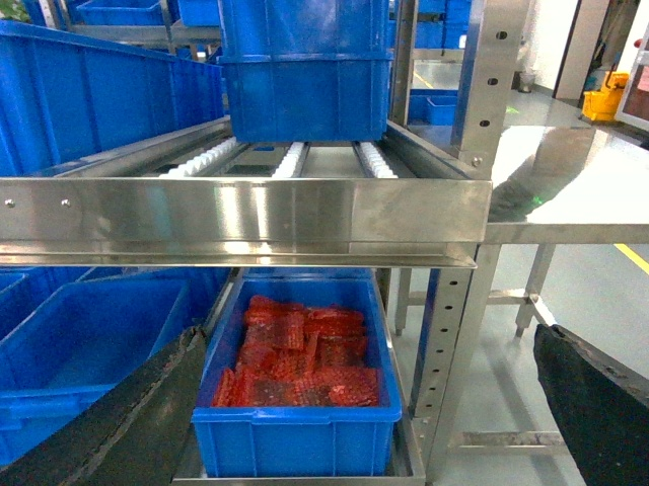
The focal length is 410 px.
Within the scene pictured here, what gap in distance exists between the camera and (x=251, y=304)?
1032 millimetres

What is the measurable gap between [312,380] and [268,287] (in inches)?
12.70

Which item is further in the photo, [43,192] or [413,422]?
[413,422]

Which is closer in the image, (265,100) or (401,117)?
(265,100)

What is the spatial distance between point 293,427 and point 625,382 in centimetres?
64.2

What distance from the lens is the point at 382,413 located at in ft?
2.12

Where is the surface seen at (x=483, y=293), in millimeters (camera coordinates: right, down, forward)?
(258, 71, 691)

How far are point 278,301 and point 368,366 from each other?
28.8 cm

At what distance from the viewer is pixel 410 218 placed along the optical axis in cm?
43.1

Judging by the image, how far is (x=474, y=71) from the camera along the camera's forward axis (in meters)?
0.48

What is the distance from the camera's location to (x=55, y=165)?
484 mm

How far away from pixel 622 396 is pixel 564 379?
0.01 metres

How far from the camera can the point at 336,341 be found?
3.167ft

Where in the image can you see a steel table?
[588, 203]

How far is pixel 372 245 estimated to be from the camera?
44.4 centimetres

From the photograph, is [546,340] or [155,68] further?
[155,68]

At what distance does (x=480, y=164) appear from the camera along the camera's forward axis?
0.53m

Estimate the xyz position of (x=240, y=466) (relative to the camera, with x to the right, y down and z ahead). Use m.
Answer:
(-0.155, 0.369, 0.695)
